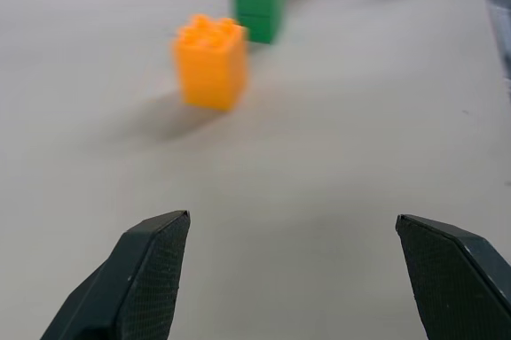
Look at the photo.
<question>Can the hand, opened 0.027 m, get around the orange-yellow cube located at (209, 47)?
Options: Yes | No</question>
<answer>No</answer>
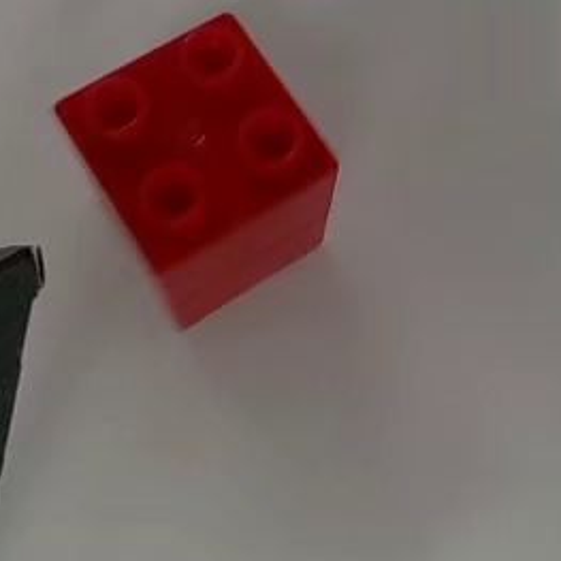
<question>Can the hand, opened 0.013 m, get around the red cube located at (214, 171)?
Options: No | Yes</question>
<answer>No</answer>
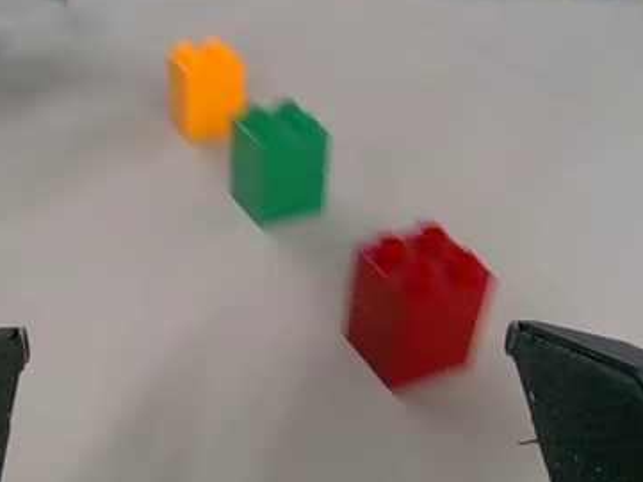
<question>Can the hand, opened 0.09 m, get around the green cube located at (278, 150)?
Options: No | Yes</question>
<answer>Yes</answer>
